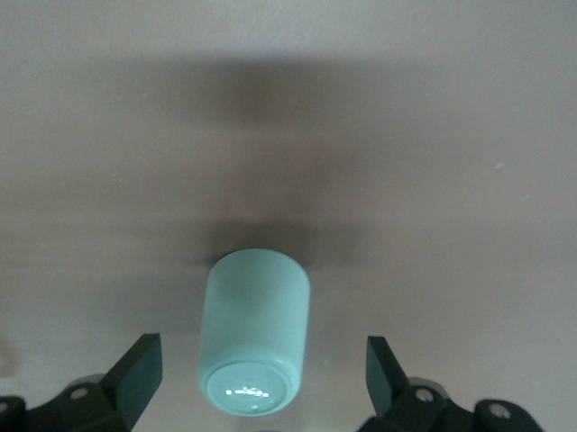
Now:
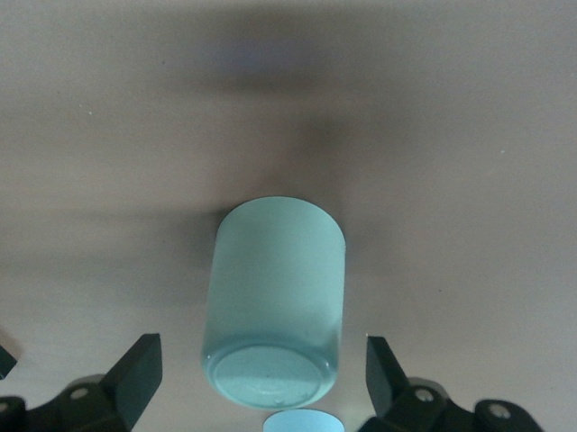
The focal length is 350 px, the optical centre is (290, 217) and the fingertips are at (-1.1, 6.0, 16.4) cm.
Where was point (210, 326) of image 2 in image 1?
[205, 345]
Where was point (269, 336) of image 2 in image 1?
[251, 355]
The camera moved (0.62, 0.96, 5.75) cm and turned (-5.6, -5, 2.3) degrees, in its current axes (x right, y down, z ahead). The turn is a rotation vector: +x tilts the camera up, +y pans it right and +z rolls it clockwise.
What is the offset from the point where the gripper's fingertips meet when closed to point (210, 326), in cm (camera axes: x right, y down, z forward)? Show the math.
Match in image 1: (205, 345)
Lens distortion: small
Corrected for the turn = (205, 345) rotated by (5.6, 5, -2.3) degrees = (243, 308)
Disparity in x = 243 - 210 = 33 px
Pixels from centre = 243 - 290 = -47 px
Depth = (focal length * move right - pixels from centre * move ahead) / disparity = (350 * 0.62 - (-47) * 5.75) / 33 = (217 - (-270.25)) / 33 = 487.25 / 33 = 14.8 cm
Right of the camera = (x - centre x) * depth / focal length = (210 - 290) * 14.8 / 350 = -3.4 cm
Down from the camera = (y - centre y) * depth / focal length = (326 - 217) * 14.8 / 350 = 4.6 cm
From the fingertips = (right, down, depth) - fingertips = (-3.4, 4.6, 14.8) - (-1.1, 6.0, 16.4) = (-2.3, -1.4, -1.6) cm
Between the fingers? maybe
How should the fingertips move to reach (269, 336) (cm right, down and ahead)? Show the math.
Match in image 1: (251, 355)
Lens distortion: small
Corrected for the turn = (251, 355) rotated by (5.6, 5, -2.3) degrees = (287, 317)
Disparity in y = 317 - 336 = -19 px
Pixels from centre = 317 - 217 = 100 px
Depth = (focal length * move down - pixels from centre * move ahead) / disparity = (350 * 0.96 - 100 * 5.75) / (-19) = (336 - 575) / (-19) = -239 / (-19) = 12.6 cm
Right of the camera = (x - centre x) * depth / focal length = (269 - 290) * 12.6 / 350 = -0.8 cm
Down from the camera = (y - centre y) * depth / focal length = (336 - 217) * 12.6 / 350 = 4.3 cm
From the fingertips = (right, down, depth) - fingertips = (-0.8, 4.3, 12.6) - (-1.1, 6.0, 16.4) = (0.3, -1.7, -3.8) cm
Between the fingers? no
